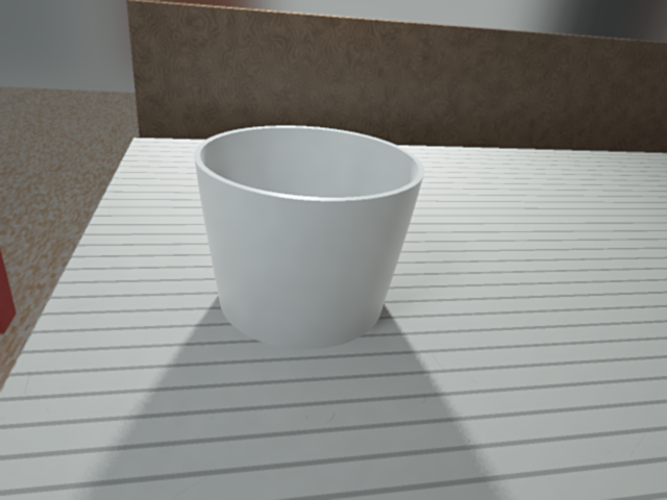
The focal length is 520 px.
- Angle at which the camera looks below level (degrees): 28
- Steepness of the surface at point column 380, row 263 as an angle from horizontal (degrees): 82
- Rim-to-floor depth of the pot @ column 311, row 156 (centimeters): 10
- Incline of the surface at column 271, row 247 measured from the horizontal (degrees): 83
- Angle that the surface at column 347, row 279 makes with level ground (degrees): 82
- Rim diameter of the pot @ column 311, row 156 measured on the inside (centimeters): 14
